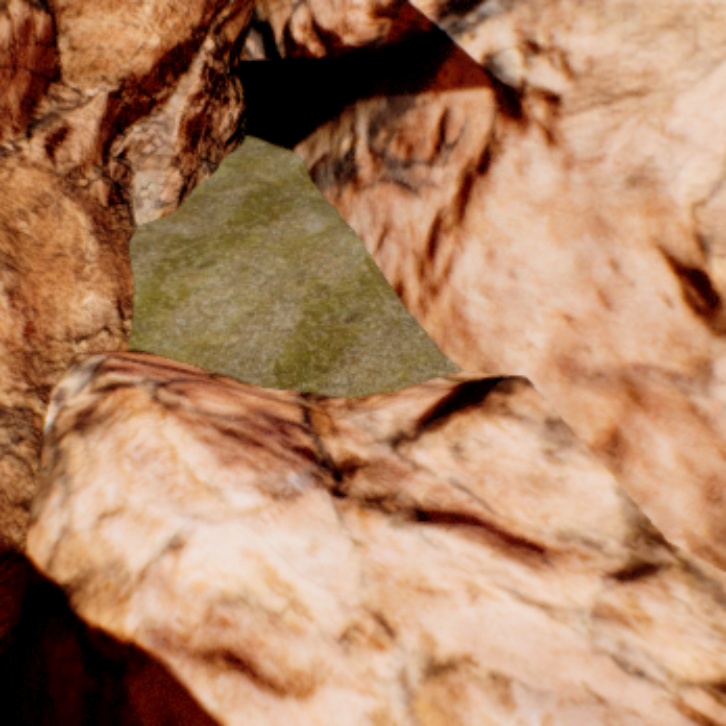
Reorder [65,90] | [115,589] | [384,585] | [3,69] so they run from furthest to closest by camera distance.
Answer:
[65,90], [3,69], [384,585], [115,589]

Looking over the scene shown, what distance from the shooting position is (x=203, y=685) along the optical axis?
6572 mm

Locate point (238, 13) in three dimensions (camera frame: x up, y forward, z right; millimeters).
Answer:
(7154, 12696, -2521)

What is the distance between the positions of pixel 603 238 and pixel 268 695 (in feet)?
22.8

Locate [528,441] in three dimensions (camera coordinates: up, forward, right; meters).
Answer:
(-1.01, 9.85, 2.20)

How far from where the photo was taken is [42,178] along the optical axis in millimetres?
9907

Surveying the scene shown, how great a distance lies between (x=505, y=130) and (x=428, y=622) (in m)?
7.05

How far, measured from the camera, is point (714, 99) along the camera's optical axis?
877cm

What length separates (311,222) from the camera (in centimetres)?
1405

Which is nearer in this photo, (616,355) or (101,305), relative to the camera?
(616,355)

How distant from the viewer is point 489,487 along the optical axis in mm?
9443

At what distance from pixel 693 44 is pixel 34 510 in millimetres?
10124

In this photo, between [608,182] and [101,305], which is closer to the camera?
[608,182]

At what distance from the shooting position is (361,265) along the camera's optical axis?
1302cm

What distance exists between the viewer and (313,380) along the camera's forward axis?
11.1 metres

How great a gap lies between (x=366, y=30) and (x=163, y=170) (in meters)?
4.92

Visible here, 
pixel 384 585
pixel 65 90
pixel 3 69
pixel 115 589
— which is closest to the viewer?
pixel 115 589

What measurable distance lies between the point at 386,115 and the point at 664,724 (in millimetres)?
10340

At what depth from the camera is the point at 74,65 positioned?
10322 millimetres

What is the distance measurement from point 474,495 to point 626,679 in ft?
8.15

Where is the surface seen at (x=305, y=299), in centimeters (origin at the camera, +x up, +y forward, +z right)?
(122, 1229, -111)

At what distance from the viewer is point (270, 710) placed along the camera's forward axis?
6701 millimetres

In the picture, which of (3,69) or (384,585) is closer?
(384,585)
